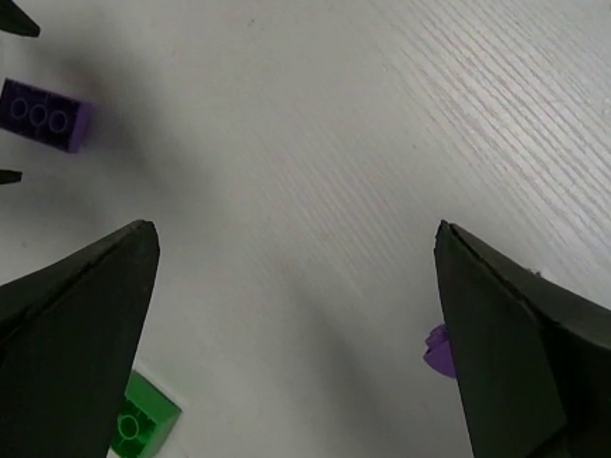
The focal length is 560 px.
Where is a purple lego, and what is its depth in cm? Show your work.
Position in the image: (50, 118)
Edge pixels: (35, 139), (49, 93)
Size in the image = √((49 - 35)² + (139 - 93)²) = 48 px
Physical size ≈ 3.0 cm
Distance from the camera = focal length × physical size / size in the image = 560 × 3.0 / 48 = 35.0 cm
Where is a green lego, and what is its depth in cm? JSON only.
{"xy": [146, 419], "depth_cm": 29.9}
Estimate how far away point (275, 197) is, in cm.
30.5
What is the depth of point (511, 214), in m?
0.267
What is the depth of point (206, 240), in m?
0.317
